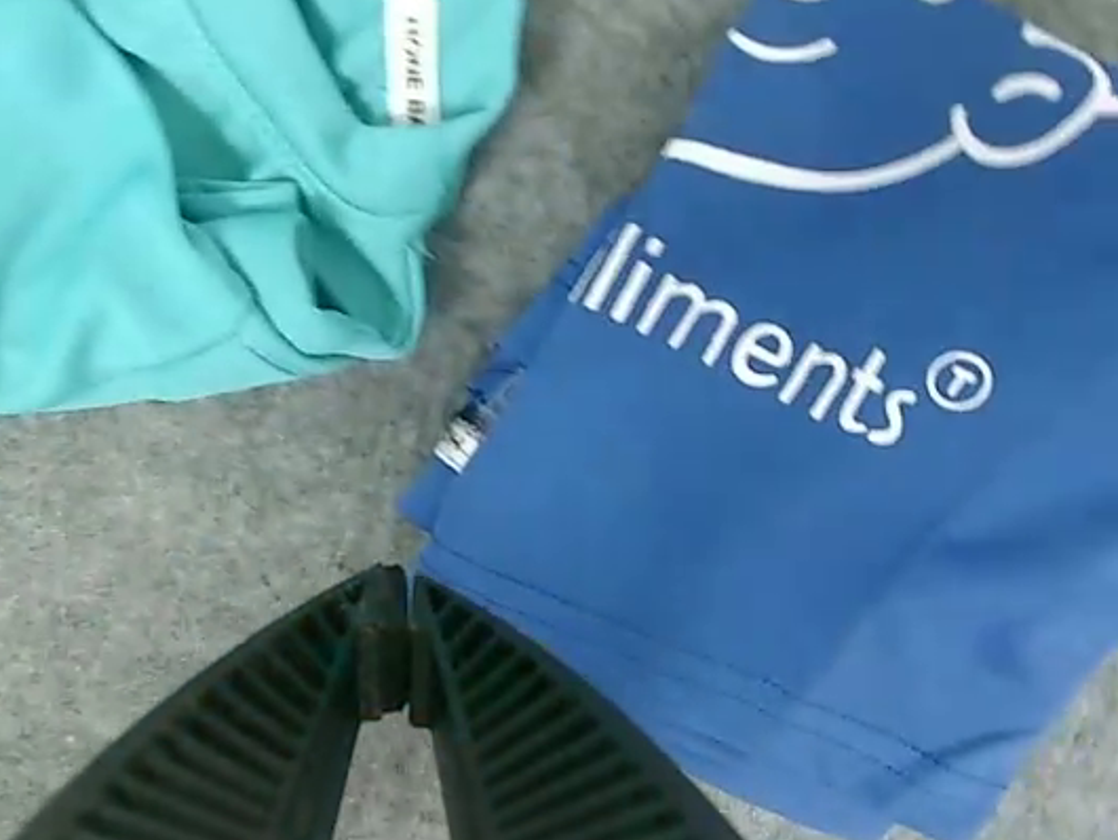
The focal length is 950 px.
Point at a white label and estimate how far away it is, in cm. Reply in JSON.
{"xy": [412, 32], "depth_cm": 19.0}
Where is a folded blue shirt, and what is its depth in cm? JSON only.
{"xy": [832, 421], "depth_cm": 20.3}
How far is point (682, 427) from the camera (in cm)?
20.0
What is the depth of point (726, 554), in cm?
20.6
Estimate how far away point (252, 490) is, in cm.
23.8
